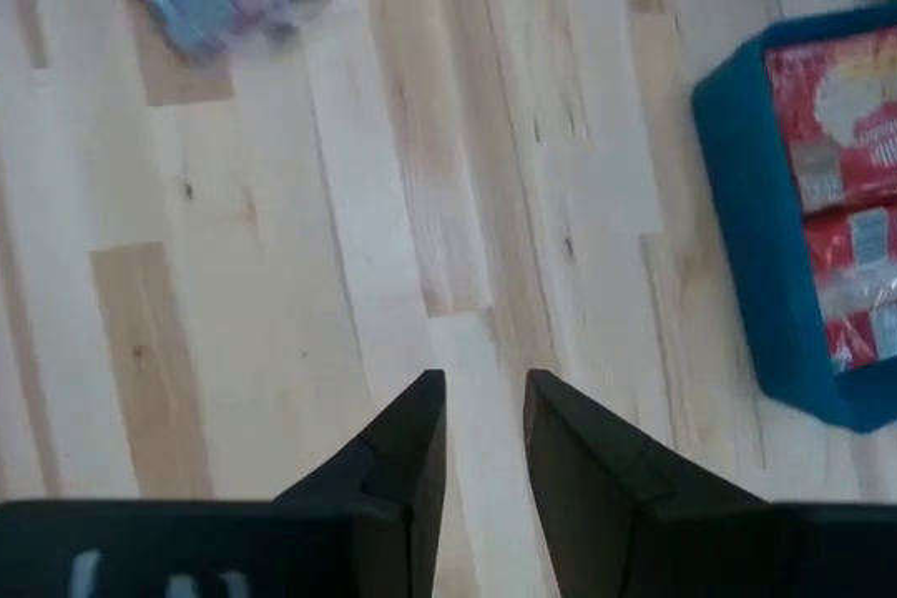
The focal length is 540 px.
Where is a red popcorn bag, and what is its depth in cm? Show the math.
Location: (866, 88)
Opposite edges: (861, 35), (891, 193)
Size in pixels = √((891 − 861)² + (193 − 35)²) = 161 px
Real size ≈ 10.8 cm
Depth = focal length × real size / size in pixels = 540 × 10.8 / 161 = 36.2 cm
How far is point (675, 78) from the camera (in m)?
0.37
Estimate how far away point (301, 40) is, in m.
0.33
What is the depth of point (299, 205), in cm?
31.5
